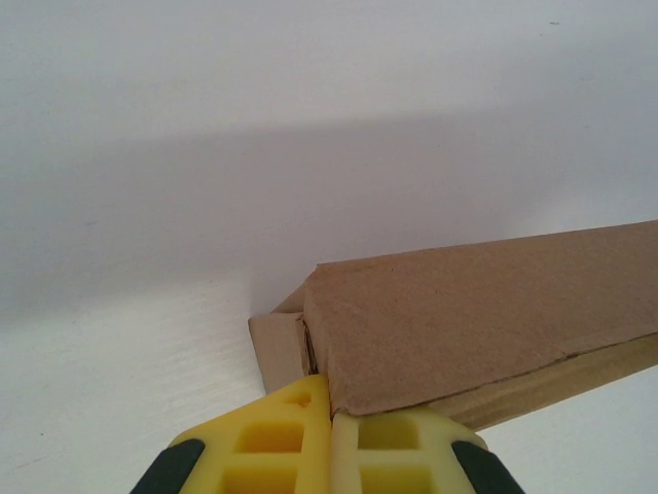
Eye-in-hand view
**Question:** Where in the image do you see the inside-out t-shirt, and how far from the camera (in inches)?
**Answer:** I'd need a view that shows the inside-out t-shirt, and this one doesn't.

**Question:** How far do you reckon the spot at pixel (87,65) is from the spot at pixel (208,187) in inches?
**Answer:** About 2.9 inches

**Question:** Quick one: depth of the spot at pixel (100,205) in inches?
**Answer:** About 6.7 inches

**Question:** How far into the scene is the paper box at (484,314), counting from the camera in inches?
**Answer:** About 3.9 inches

